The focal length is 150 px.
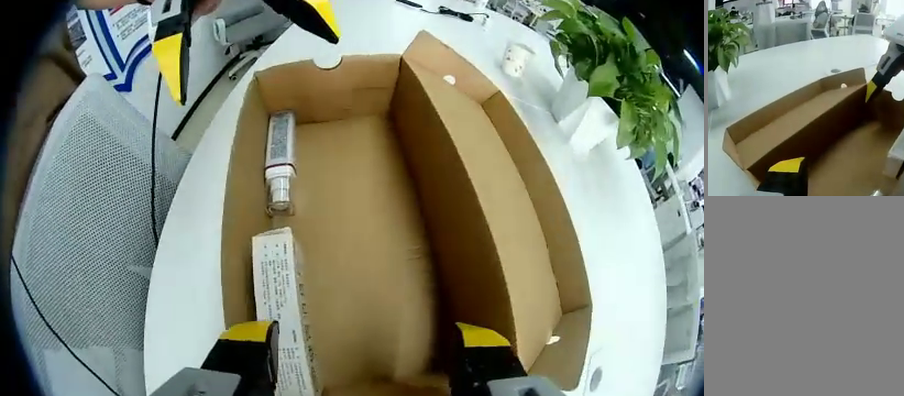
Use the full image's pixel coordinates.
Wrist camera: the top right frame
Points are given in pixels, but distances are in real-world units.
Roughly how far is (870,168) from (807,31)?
112.4 cm

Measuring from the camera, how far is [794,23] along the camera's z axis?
1078 millimetres

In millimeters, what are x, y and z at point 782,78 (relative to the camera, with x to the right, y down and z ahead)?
(-92, -73, 579)

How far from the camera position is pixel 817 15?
102.30 inches

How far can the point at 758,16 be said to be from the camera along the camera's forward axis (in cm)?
221.9

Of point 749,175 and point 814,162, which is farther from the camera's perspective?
point 814,162

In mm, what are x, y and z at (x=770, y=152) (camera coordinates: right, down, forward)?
(-53, 73, 197)

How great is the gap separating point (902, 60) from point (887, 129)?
16.6 cm

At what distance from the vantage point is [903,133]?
209 millimetres

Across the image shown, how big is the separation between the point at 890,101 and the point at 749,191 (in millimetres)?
337

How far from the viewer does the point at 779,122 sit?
31.7 centimetres

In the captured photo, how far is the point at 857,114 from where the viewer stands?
0.316m

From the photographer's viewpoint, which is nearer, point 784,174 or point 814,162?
point 784,174

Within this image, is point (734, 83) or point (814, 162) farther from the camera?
point (734, 83)

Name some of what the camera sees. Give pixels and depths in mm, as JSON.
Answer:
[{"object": "white carton", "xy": [900, 144], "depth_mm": 193}, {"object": "open cardboard shoe box", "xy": [770, 133], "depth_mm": 275}]

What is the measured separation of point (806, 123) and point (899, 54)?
187 millimetres

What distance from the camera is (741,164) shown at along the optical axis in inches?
7.07

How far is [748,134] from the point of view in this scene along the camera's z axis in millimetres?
319
